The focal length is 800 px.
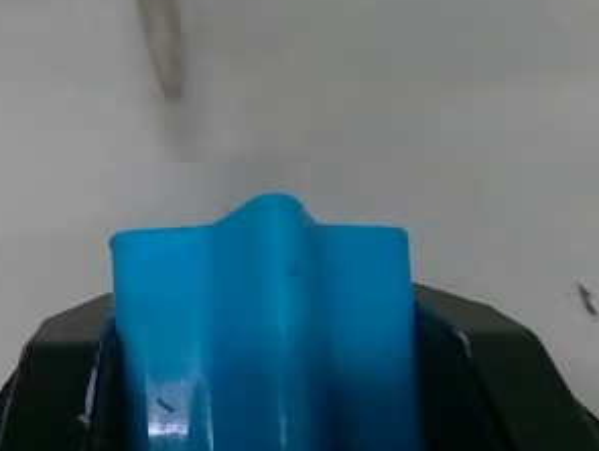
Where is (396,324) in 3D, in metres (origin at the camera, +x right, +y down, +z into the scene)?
(0.010, 0.010, 0.084)

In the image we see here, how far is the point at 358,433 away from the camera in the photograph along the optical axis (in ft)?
0.260

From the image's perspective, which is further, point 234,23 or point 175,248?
point 234,23

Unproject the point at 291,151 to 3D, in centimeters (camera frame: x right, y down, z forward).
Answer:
(-0.2, -1.0, 11.3)

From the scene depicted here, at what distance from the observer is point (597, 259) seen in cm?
11.6

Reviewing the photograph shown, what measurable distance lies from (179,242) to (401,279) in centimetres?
2.4

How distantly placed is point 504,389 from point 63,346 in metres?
0.040

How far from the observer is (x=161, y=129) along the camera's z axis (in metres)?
0.113

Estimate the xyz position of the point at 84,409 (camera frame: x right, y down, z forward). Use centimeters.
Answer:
(-1.8, 1.6, 6.5)

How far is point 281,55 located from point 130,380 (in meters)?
0.058

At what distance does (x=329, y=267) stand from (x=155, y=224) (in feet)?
0.110

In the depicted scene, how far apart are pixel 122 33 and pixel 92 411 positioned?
2.67 inches

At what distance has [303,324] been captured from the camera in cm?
7.7

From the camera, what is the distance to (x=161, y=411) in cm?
7.7

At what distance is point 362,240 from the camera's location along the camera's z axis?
0.282ft

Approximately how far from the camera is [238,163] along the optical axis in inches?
4.40

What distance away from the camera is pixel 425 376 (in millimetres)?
82

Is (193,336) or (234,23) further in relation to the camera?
(234,23)

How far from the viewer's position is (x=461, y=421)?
0.238ft
